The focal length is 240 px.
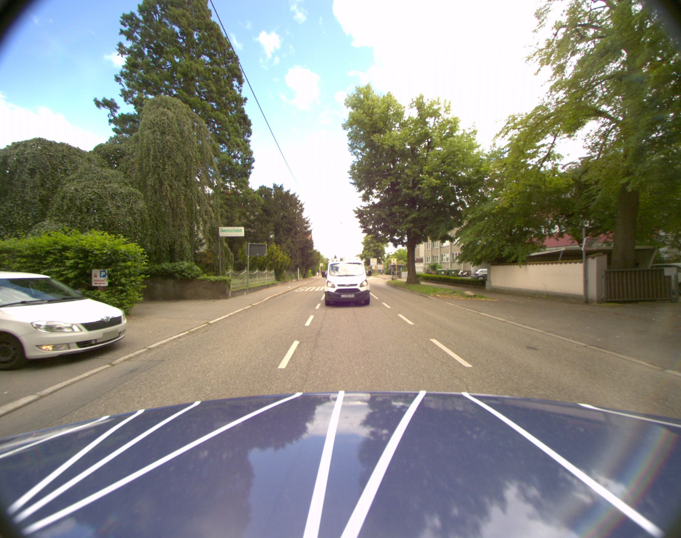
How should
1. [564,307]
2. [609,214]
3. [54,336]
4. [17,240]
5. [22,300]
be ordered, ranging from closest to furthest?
[54,336] < [22,300] < [17,240] < [564,307] < [609,214]

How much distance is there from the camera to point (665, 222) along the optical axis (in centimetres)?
1023

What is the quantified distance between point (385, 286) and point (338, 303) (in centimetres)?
1487

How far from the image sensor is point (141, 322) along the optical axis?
297 inches

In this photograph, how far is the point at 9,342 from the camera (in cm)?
368

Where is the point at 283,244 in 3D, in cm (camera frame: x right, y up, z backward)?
(-620, 263, -2633)

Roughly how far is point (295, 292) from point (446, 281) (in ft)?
47.4

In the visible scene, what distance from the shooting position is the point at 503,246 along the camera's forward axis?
15.9 metres

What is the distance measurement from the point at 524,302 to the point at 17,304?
52.7ft

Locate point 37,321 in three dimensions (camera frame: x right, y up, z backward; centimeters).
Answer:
(-500, -87, -399)

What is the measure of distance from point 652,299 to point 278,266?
2229 centimetres

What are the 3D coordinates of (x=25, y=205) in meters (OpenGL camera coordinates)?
(-10.38, 2.09, -8.03)

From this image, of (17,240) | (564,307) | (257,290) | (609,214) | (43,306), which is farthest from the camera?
(257,290)

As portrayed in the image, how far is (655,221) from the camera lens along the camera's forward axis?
1094cm

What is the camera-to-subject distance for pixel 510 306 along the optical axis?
10.1 meters

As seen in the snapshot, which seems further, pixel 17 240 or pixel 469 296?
pixel 469 296

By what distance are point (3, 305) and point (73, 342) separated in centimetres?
219

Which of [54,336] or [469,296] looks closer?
[54,336]

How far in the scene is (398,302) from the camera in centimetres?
1207

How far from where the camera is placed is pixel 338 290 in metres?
9.70

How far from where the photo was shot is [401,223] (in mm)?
21955

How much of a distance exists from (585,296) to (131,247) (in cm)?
1749
